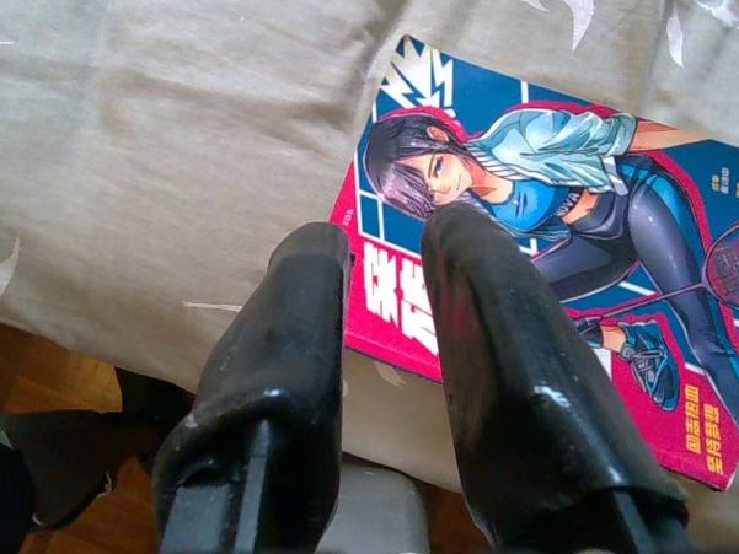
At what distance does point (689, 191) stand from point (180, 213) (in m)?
0.240

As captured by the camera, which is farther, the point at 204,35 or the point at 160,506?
the point at 204,35

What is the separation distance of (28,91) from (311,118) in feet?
0.474

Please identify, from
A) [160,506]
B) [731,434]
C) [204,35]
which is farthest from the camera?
[204,35]

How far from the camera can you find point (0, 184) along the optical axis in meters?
0.246

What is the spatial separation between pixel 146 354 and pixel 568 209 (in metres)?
0.228

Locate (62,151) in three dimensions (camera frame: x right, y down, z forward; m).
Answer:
(-0.155, -0.063, 0.244)

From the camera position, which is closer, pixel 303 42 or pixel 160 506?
pixel 160 506

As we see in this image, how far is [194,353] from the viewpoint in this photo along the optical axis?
0.259 meters

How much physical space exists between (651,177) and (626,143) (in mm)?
19

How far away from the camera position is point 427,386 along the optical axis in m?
0.239

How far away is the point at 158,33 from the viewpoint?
24.3cm

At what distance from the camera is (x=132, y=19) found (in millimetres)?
244

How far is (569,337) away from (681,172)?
7.94 inches

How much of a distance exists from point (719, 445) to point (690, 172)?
0.121m

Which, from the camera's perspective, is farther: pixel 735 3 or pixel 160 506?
pixel 735 3

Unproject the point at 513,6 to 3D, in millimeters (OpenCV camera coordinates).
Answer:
(70, -133, 236)

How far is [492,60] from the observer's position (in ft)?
0.778

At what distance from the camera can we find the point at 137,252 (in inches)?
9.61

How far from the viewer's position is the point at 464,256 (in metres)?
0.077

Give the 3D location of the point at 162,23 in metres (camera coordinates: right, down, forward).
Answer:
(-0.104, -0.128, 0.243)

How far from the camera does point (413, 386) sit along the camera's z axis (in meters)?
0.240

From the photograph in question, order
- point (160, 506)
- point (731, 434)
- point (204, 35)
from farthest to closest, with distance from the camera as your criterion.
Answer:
point (204, 35) → point (731, 434) → point (160, 506)
